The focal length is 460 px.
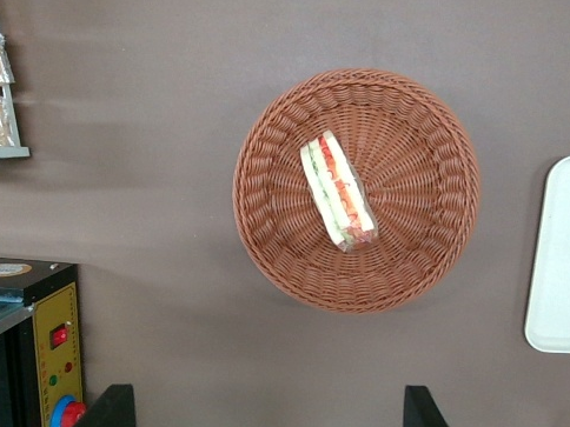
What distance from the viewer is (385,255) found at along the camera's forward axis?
0.59m

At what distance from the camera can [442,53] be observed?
1.842 ft

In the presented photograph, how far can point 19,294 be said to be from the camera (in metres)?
0.53

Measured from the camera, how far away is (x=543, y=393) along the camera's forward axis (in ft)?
2.00

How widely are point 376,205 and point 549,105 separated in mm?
244

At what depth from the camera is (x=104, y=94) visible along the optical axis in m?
0.62

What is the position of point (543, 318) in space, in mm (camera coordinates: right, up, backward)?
(351, -142, -592)

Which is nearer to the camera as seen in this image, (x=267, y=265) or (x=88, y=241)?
(x=267, y=265)

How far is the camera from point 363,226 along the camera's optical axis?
0.48 m

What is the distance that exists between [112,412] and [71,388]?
0.59 m

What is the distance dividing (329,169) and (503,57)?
0.846ft

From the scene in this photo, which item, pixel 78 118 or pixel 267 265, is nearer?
pixel 267 265

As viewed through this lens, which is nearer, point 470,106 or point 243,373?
point 470,106

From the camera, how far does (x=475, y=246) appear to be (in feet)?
1.94

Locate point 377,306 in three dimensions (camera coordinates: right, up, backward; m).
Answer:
(0.118, -0.119, -0.571)

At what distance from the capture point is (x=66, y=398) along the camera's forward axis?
0.62 meters

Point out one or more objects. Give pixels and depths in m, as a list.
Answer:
- sandwich (339, 189): 0.506 m
- basket (422, 133): 0.561 m

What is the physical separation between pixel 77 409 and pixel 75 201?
0.29 m
